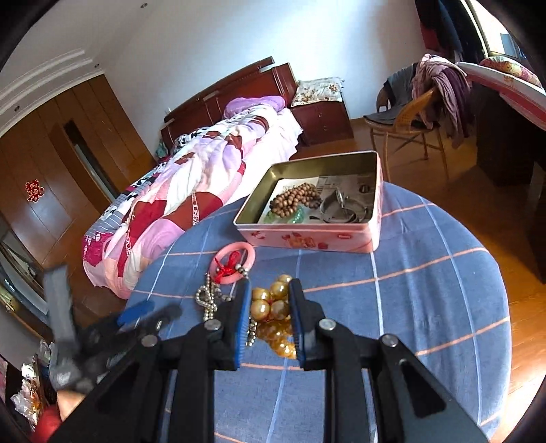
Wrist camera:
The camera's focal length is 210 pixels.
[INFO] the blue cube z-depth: Not found
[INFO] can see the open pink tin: 1
